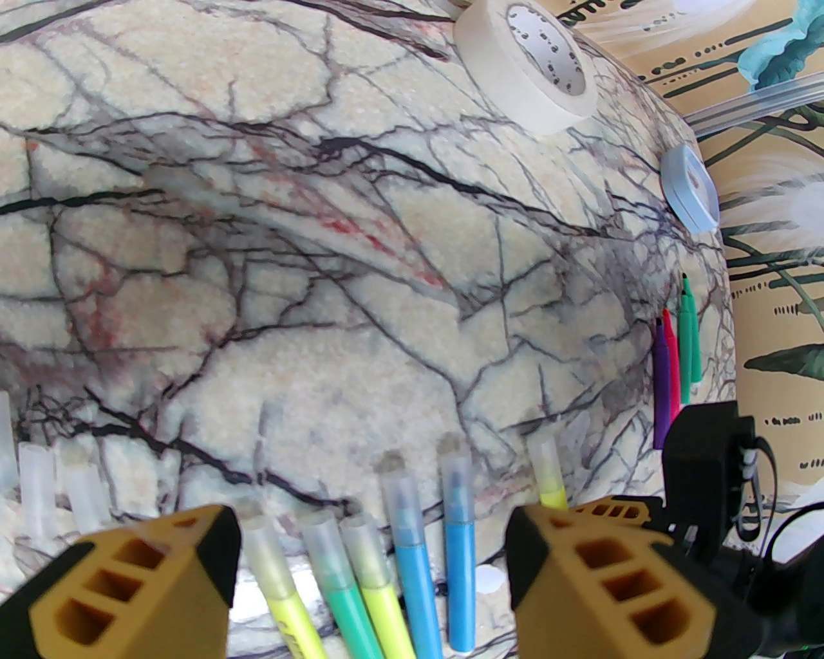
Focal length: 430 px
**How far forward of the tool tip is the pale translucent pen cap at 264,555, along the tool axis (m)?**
roughly 0.028 meters

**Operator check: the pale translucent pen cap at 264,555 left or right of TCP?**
left

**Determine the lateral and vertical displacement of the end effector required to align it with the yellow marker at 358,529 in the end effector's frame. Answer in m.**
0.001 meters to the right, 0.071 meters down

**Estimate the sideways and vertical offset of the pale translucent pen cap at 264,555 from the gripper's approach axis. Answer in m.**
0.037 meters to the left, 0.069 meters down

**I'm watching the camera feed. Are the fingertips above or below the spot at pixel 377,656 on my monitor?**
above

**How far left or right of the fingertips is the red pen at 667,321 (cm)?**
28.1 centimeters to the right

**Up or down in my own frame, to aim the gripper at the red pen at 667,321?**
down

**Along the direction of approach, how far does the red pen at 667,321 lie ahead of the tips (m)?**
roughly 0.210 meters

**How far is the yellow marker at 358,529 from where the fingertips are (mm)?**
roughly 84 millimeters

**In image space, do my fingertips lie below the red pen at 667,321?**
yes

